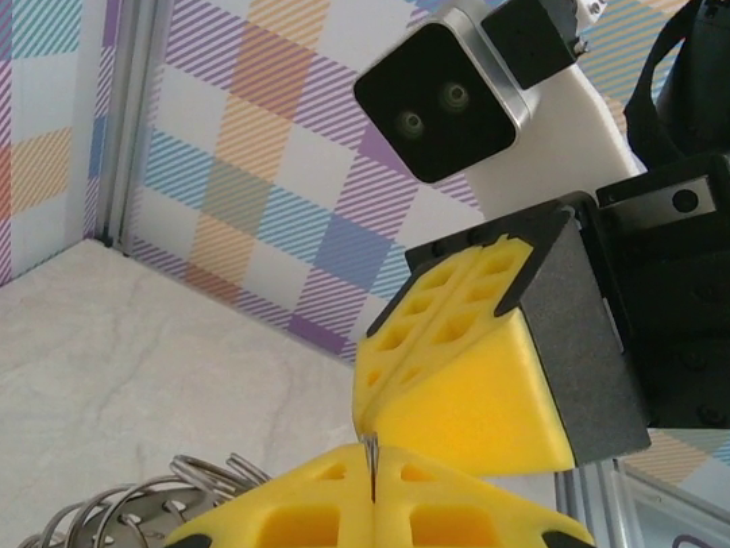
Query: How far from the camera would you say the point at <215, 192> is?
A. 43 cm B. 73 cm C. 124 cm
Result: B
Query: Is the point at <231, 99> more than 100 cm from where the picture was taken?
A. Yes B. No
Result: B
Query: How much distance separates the camera from the point at <464, 347>?
A. 22 cm B. 5 cm C. 10 cm D. 2 cm
Result: C
Query: How far does the point at <370, 482> lie from the point of view of this shot?
A. 2 cm B. 4 cm C. 8 cm D. 14 cm
Result: C
Query: Please report the distance between the lens and the point at <8, 143>.
A. 84 cm B. 54 cm
Result: B
Query: quick q: the point at <408, 80> under 7 cm from the cam?
A. Yes B. No
Result: B
